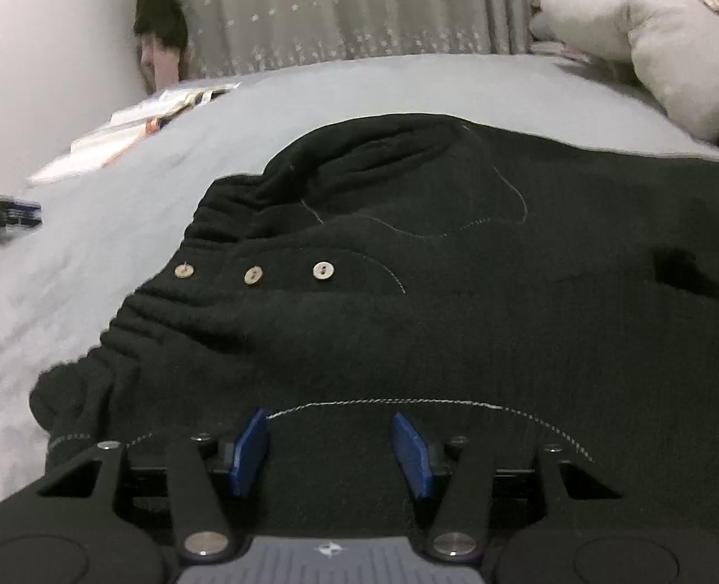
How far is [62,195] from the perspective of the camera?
0.580m

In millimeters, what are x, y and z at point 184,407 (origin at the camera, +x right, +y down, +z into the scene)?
(-73, 48, 160)

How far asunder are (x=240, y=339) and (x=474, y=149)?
228 millimetres

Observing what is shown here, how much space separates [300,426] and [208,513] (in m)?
0.084

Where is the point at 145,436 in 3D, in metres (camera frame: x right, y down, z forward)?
(-0.089, 0.059, 0.152)

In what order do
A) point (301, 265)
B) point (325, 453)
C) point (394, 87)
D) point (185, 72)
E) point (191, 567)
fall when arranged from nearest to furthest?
point (191, 567)
point (325, 453)
point (301, 265)
point (394, 87)
point (185, 72)

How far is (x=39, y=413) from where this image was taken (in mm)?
149

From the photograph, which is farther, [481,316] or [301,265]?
[301,265]

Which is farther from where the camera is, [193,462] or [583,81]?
[583,81]

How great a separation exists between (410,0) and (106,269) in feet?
7.241

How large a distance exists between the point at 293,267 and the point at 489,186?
14.8 centimetres

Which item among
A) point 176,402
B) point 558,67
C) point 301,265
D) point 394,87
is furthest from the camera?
point 558,67

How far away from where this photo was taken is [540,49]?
1821 millimetres

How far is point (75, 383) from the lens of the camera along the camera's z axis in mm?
162

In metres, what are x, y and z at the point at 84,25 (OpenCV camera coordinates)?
(-1.286, -1.331, 1.409)

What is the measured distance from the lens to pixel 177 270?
0.765 ft

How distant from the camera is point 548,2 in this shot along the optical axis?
2.768 ft

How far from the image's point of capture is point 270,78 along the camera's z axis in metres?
1.144

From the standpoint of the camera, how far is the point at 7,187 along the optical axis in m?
1.163

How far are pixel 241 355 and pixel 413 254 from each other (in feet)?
0.341

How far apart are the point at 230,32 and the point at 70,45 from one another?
92.1 centimetres

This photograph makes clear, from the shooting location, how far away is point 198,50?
2.028 m

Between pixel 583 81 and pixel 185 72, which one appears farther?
pixel 185 72
